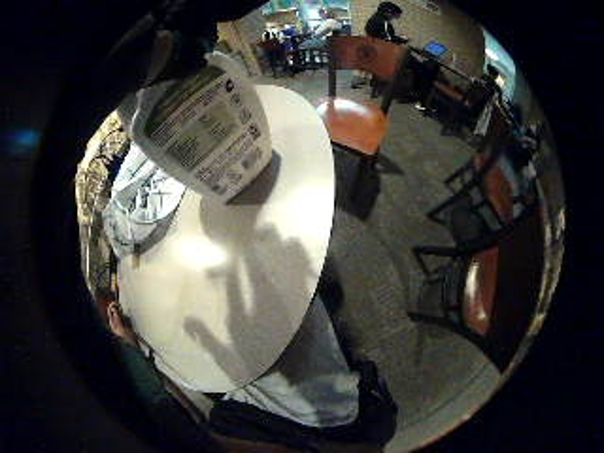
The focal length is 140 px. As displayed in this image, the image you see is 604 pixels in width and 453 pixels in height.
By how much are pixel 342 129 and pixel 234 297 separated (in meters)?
0.653

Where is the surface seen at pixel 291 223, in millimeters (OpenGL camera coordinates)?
(-14, -5, -135)

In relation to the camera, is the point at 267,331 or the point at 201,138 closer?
the point at 201,138

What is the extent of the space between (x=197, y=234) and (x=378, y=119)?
2.584ft

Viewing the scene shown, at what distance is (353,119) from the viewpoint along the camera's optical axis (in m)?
0.549

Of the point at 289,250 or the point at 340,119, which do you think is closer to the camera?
the point at 289,250

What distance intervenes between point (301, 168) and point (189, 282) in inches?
7.34

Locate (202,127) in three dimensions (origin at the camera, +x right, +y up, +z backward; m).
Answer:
(-0.071, 0.062, -0.072)

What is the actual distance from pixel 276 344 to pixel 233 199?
0.159 meters

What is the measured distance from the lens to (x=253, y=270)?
125 mm

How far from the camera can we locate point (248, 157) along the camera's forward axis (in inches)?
4.74

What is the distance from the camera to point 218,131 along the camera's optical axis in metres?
0.083

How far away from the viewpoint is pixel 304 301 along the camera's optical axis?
0.370 ft

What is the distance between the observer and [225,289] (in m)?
0.122

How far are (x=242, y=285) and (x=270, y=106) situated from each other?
274mm

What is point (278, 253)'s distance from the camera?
128 millimetres

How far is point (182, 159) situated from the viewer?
77 millimetres

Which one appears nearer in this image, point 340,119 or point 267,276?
point 267,276

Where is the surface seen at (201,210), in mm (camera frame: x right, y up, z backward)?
(-134, 10, -155)

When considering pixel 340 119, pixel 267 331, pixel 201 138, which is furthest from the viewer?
pixel 340 119

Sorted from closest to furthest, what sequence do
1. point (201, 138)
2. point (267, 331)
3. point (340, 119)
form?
point (201, 138), point (267, 331), point (340, 119)

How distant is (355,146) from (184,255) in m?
0.590

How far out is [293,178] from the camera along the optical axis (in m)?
0.150
